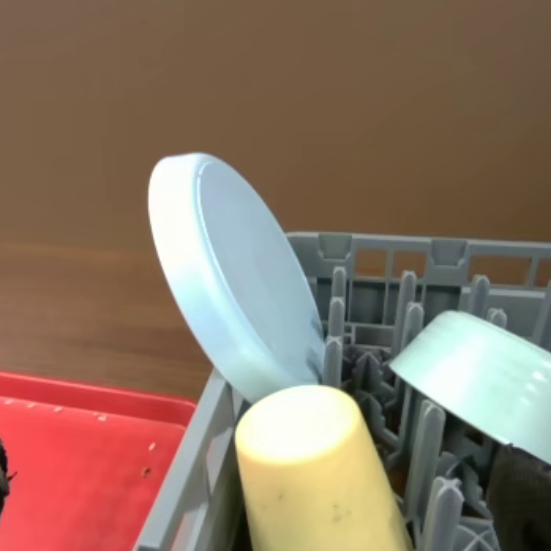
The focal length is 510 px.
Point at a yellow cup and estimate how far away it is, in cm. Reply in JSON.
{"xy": [326, 523], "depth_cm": 20.6}
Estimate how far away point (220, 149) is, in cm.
61.6
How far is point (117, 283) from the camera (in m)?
0.612
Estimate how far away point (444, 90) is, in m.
0.530
